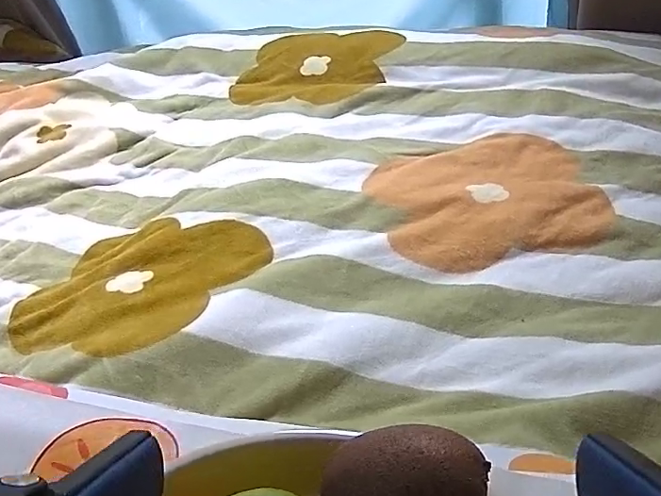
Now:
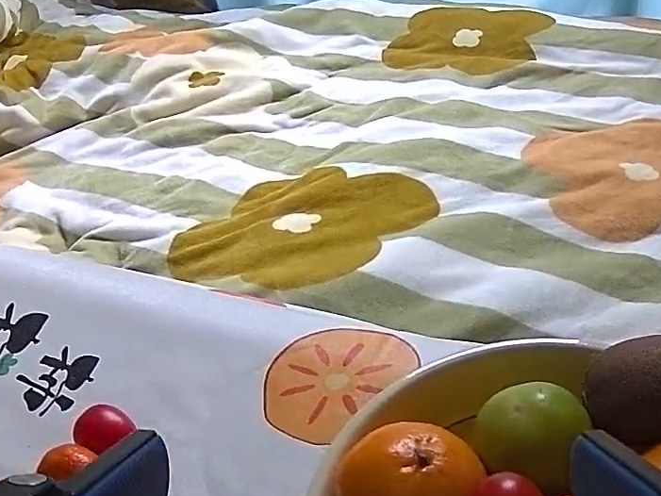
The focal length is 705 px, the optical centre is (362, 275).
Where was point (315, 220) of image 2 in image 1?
[147, 277]
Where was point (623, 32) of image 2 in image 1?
[476, 44]
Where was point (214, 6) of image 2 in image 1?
[76, 51]
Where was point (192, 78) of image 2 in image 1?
[40, 133]
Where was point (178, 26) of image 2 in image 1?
[33, 78]
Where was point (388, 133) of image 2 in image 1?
[226, 176]
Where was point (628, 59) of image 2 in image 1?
[482, 72]
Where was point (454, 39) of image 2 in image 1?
[302, 68]
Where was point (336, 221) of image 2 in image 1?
[168, 277]
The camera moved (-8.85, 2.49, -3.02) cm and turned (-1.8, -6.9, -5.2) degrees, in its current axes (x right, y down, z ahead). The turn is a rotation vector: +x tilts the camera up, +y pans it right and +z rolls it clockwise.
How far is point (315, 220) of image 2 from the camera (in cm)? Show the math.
In image 1: (147, 277)
Lens distortion: too large to triangulate
Depth ≈ 79.6 cm
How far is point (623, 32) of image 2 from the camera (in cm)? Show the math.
In image 1: (476, 44)
Lens distortion: too large to triangulate
Depth ≈ 108.1 cm
